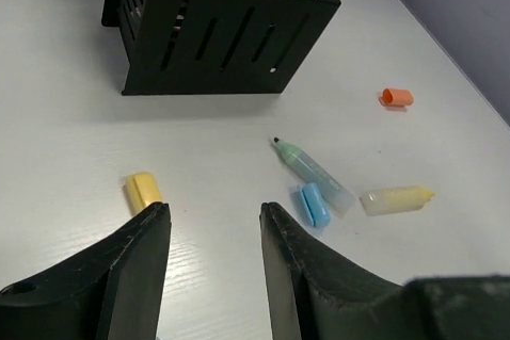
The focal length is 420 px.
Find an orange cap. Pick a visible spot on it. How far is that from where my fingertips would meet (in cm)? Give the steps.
Where the fingertips would meet: pixel (213, 209), depth ≈ 14.9 cm
Orange cap: pixel (392, 96), depth ≈ 54.6 cm
Forward = object depth - fingertip depth = 54.6 - 14.9 = 39.7 cm
Right of the fingertips ≈ 21.8 cm
Down from the fingertips ≈ -10.5 cm
Distance = sqrt(forward^2 + right^2 + down^2) = sqrt(39.7^2 + 21.8^2 + (-10.5)^2) = 46.5 cm
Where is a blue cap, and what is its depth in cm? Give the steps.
Location: (314, 206)
Opposite edges: (304, 186), (322, 227)
Apparent size = sqrt((322 - 304)^2 + (227 - 186)^2) = 45 px
True size ≈ 4.2 cm
Depth = focal length * true size / apparent size = 420 * 4.2 / 45 = 39.2 cm
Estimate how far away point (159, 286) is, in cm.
12.9
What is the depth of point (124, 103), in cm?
39.3
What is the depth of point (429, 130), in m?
0.56
